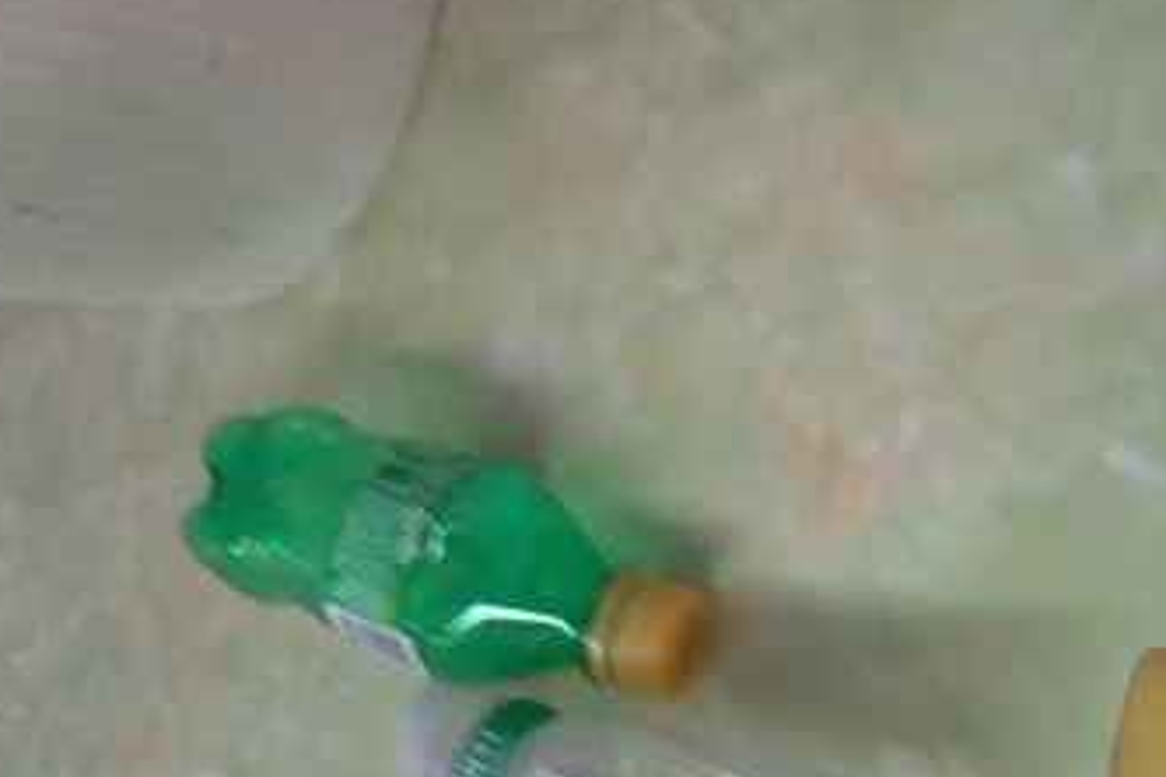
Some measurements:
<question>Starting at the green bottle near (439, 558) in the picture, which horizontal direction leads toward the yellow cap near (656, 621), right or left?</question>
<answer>Right.</answer>
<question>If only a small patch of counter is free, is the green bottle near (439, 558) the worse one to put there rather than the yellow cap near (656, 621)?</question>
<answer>Yes.</answer>
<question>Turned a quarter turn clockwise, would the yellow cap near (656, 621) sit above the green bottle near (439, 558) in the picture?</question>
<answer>No.</answer>
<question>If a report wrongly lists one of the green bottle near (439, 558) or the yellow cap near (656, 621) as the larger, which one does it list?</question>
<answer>The yellow cap.</answer>
